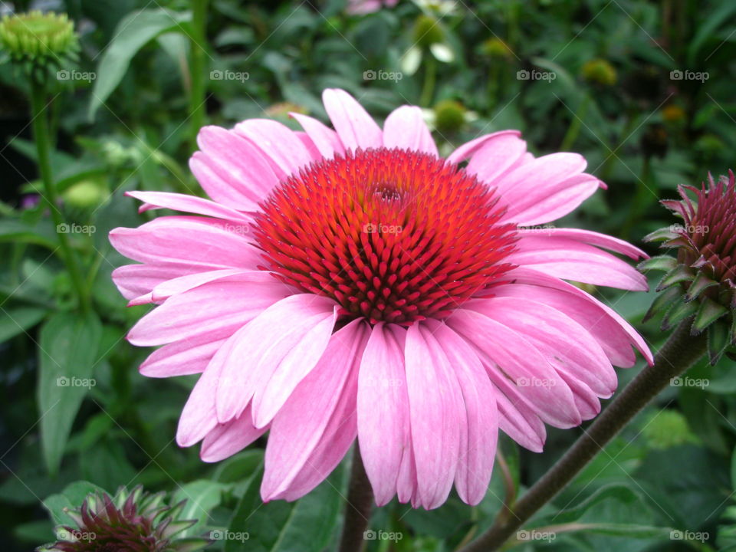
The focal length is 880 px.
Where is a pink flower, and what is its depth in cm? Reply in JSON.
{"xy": [379, 300], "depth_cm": 14.7}
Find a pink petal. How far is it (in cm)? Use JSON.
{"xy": [432, 415], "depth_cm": 12.9}
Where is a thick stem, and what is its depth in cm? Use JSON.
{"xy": [51, 189], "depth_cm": 20.5}
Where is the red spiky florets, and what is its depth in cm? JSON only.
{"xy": [386, 233], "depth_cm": 14.9}
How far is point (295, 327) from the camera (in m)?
0.136
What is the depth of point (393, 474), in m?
0.126
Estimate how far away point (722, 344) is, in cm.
13.7
